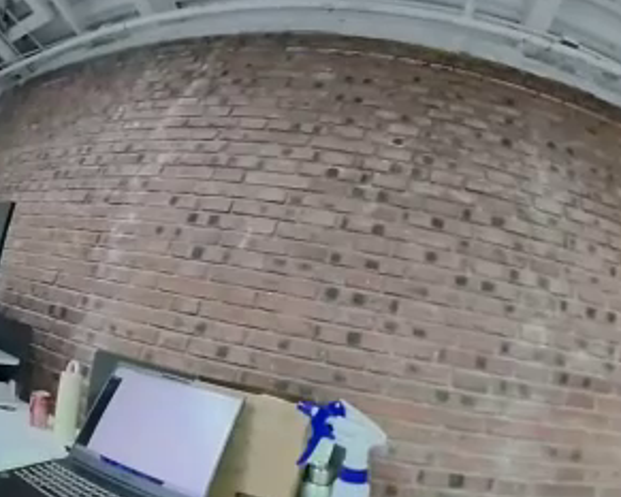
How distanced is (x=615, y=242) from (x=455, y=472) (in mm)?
977

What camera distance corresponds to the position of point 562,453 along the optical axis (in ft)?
1.93

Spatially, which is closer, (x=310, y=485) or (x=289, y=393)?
(x=310, y=485)

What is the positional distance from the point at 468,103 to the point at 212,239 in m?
1.04

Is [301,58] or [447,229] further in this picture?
[301,58]

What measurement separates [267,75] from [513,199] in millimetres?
1071

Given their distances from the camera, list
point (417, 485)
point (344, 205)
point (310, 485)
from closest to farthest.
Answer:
point (310, 485)
point (417, 485)
point (344, 205)

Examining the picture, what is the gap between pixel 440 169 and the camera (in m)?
1.04

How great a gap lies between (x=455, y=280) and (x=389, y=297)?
204 millimetres

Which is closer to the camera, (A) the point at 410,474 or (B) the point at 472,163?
(A) the point at 410,474

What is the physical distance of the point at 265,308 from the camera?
3.117 ft

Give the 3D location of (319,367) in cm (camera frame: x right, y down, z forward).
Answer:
(1.3, 31.9, 84.7)

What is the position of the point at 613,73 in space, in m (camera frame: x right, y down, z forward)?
(1.152, -0.857, 0.966)

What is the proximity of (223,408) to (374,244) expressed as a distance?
24.01 inches

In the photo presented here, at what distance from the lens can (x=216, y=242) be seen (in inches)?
42.38

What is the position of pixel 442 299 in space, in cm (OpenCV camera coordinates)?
(37.0, 13.5, 85.7)

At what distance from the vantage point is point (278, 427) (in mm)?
605

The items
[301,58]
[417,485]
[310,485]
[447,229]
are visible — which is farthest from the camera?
[301,58]

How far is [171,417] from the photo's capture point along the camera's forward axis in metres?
0.61

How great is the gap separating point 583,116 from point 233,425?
5.478ft

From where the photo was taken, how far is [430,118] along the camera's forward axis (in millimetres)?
1144

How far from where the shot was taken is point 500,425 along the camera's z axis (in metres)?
0.67

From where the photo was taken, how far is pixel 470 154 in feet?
3.45
